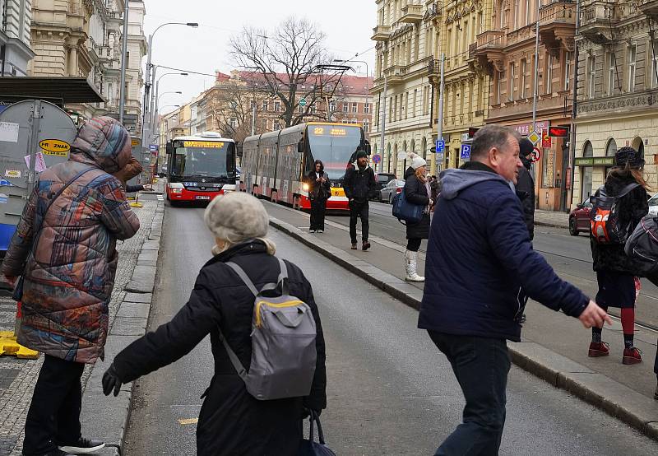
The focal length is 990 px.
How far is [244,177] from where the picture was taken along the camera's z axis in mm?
56438

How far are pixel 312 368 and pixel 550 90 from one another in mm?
46490

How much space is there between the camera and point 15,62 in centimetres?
3228

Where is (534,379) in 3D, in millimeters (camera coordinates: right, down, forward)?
(1634, 1209, 7867)

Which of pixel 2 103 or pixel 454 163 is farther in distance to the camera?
pixel 454 163

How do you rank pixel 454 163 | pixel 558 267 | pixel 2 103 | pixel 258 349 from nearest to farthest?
pixel 258 349 < pixel 2 103 < pixel 558 267 < pixel 454 163

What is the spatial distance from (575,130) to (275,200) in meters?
13.9

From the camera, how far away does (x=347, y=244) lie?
20406 mm

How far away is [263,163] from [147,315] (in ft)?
124

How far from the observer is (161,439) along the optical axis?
5.96 meters

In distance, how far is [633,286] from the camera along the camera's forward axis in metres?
8.21

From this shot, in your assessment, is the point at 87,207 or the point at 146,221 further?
the point at 146,221

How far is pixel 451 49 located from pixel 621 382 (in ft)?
202

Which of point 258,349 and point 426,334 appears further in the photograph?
point 426,334

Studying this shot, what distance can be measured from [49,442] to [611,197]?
4.98 m

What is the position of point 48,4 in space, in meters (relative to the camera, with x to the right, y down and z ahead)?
(-13.72, -10.94, 48.41)

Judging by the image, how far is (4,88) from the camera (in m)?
13.7

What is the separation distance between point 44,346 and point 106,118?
1.25m

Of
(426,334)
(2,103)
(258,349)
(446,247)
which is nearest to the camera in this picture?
(258,349)

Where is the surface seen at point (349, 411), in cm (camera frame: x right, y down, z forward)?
(14, 126, 680)

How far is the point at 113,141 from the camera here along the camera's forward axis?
17.0ft

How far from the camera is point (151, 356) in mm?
3725

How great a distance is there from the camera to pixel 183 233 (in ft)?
80.5
